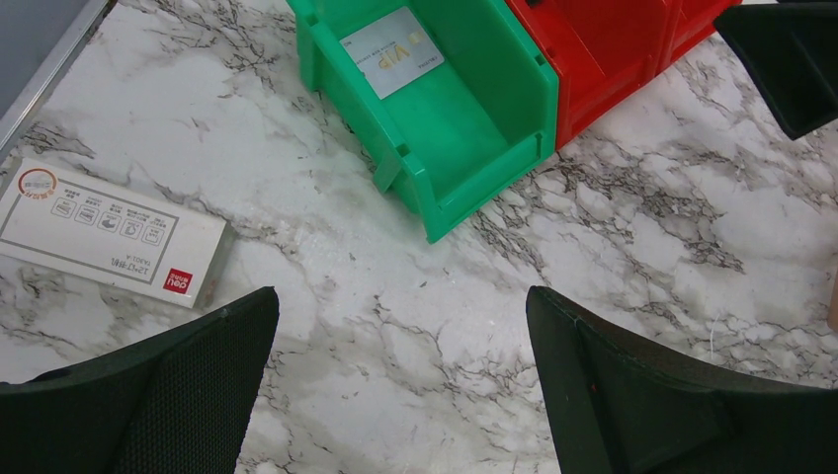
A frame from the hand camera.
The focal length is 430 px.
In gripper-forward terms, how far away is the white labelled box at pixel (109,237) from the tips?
7.5 centimetres
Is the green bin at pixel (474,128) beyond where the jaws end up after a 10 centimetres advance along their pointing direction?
yep
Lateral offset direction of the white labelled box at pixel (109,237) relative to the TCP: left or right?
left
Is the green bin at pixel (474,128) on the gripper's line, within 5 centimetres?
nope
